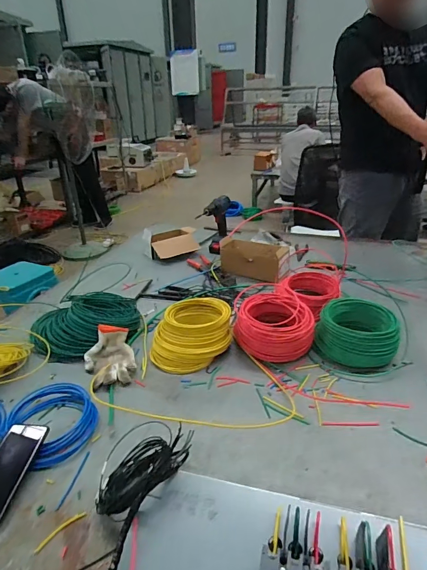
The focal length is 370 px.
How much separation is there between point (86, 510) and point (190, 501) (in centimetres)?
17.0

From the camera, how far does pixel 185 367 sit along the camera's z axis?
2.734 ft

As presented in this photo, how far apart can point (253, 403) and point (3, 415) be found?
1.567 ft

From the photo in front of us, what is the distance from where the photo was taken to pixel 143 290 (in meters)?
1.184

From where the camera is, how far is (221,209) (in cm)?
141.7

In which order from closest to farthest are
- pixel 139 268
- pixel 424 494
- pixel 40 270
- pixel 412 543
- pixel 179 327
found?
pixel 412 543 < pixel 424 494 < pixel 179 327 < pixel 139 268 < pixel 40 270

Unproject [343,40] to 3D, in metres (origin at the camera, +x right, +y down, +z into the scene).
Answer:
(0.491, -0.925, 1.409)

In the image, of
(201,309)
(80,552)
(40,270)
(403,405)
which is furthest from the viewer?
(40,270)

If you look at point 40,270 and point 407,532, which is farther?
point 40,270

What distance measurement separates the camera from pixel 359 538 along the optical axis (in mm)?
443

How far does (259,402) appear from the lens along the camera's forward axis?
29.52 inches

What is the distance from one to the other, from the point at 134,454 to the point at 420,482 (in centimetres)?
46.1

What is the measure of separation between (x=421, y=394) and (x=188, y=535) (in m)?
0.532

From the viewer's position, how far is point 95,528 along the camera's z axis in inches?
20.76

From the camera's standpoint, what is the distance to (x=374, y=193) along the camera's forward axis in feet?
5.007

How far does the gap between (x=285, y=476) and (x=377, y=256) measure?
94.4 centimetres

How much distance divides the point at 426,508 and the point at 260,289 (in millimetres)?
707

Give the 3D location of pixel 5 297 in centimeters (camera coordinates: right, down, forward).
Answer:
(-93.8, 5.5, 167.9)

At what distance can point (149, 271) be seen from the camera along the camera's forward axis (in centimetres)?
130.5

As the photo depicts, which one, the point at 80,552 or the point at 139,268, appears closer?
the point at 80,552

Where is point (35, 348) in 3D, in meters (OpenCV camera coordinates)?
(-0.428, 0.152, 0.894)

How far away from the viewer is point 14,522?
53.2 cm

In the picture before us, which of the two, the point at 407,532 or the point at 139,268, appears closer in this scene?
the point at 407,532
